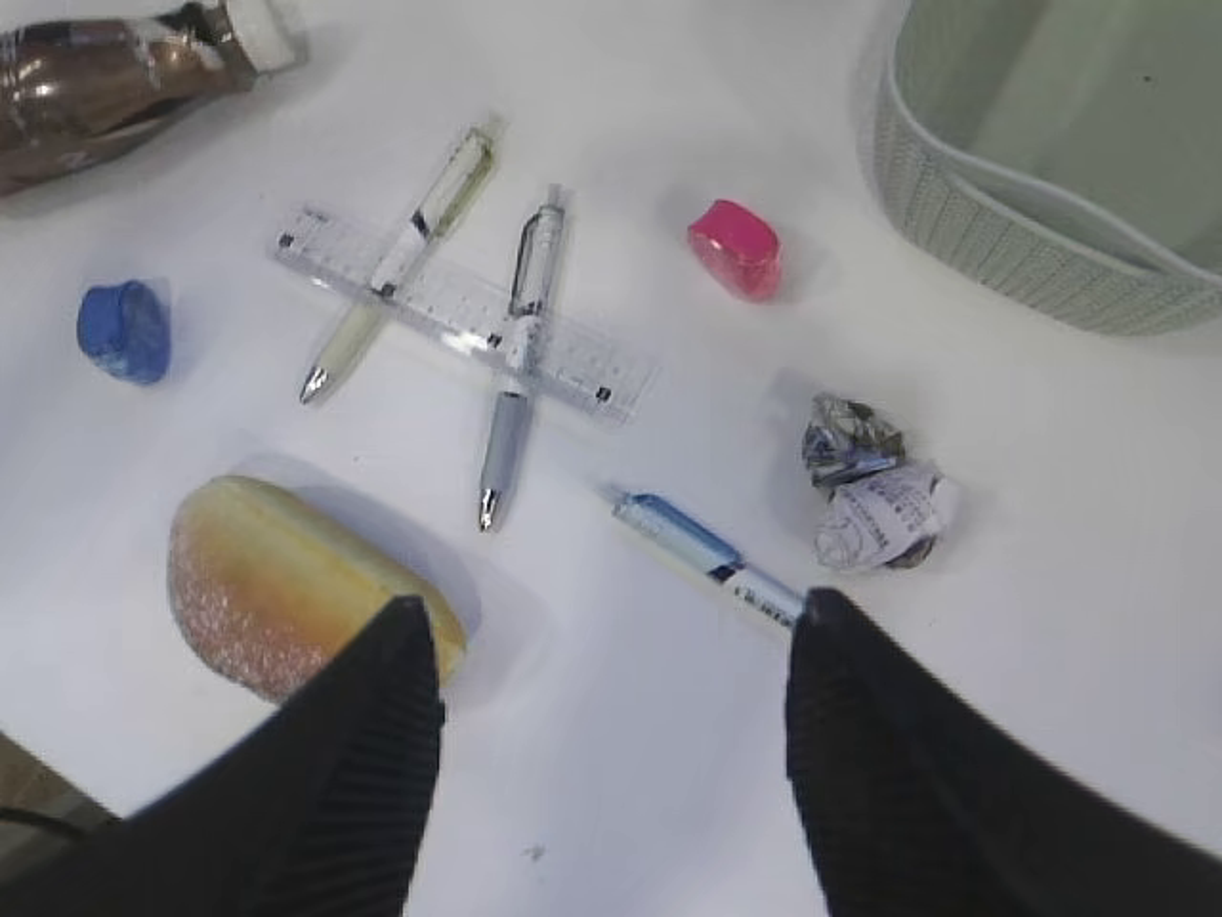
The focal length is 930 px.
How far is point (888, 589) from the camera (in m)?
0.347
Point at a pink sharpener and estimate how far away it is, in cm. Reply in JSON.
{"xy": [732, 239], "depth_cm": 35.1}
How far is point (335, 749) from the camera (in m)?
0.081
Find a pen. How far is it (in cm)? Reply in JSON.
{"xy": [545, 228], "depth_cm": 38.7}
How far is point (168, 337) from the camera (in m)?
0.396
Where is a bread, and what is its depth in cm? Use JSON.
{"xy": [273, 583], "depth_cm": 30.8}
